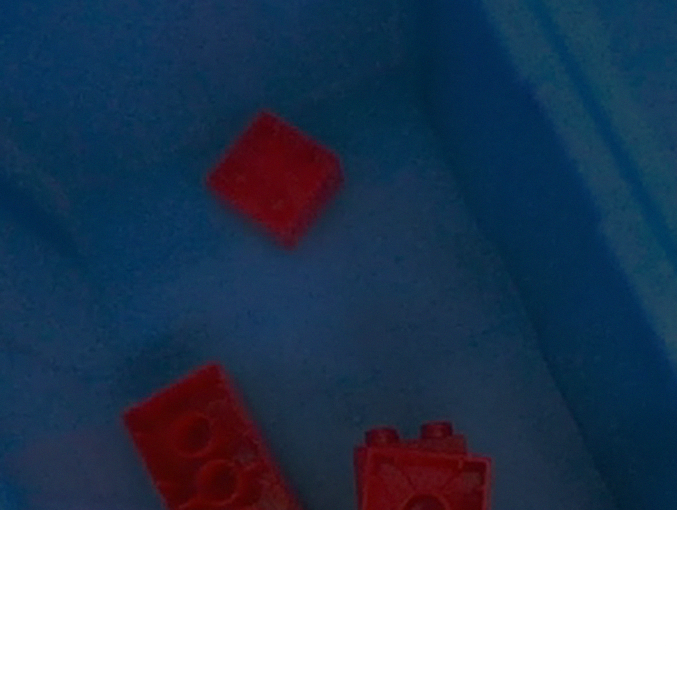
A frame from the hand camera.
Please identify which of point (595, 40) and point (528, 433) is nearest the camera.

Point (595, 40)

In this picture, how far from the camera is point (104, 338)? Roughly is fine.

12 inches

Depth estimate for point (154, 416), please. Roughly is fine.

11 inches

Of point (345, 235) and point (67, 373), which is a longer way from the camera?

Point (345, 235)

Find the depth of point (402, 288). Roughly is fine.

12 inches

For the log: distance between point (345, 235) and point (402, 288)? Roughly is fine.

1 inch

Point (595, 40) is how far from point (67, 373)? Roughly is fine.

6 inches

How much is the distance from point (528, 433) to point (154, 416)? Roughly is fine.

4 inches

